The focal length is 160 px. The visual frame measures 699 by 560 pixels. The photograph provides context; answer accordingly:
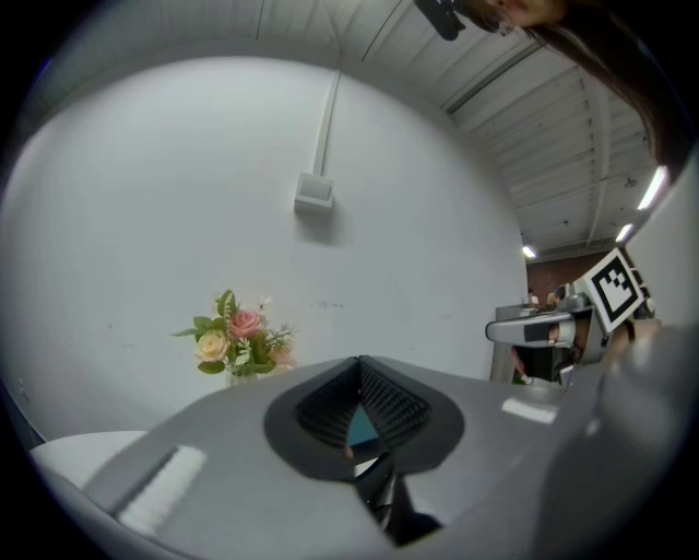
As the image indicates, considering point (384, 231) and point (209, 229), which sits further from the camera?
point (384, 231)

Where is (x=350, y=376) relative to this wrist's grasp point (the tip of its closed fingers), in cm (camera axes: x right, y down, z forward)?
(-0.9, 0.8, -1.5)

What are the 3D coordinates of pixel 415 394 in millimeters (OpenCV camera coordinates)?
(26, 47, 56)

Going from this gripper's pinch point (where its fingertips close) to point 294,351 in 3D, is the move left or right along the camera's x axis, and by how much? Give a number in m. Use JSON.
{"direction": "left", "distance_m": 0.136}

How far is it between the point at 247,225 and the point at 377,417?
401 millimetres

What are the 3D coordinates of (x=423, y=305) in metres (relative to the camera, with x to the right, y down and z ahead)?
(0.225, 0.086, 0.494)

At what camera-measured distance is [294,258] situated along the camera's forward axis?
1.174 ft

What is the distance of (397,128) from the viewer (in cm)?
54.8

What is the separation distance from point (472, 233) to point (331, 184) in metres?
0.69

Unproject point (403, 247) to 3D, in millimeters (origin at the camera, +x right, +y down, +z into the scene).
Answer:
(156, -93, 482)

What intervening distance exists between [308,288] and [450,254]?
21.01 inches

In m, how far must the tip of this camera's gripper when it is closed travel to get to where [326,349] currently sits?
0.29

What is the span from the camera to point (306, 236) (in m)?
0.37

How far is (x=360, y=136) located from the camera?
0.47 meters

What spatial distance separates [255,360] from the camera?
0.642 feet

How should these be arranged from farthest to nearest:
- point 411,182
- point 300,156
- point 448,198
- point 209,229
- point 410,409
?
point 448,198, point 411,182, point 300,156, point 209,229, point 410,409

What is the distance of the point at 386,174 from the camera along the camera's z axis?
0.49 metres

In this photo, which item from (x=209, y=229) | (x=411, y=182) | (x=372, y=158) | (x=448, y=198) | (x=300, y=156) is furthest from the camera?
(x=448, y=198)

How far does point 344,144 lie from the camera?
0.44 m

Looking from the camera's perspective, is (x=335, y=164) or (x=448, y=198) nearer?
(x=335, y=164)

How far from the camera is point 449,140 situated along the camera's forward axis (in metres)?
0.74

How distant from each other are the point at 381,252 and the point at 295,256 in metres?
0.23

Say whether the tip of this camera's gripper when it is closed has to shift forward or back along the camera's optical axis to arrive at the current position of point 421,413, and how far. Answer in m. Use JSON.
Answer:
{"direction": "back", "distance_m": 0.060}

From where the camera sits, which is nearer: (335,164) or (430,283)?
(335,164)

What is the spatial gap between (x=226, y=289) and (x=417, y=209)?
0.60 metres

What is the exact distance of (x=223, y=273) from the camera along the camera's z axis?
0.30m

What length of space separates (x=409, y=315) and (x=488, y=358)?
2.203ft
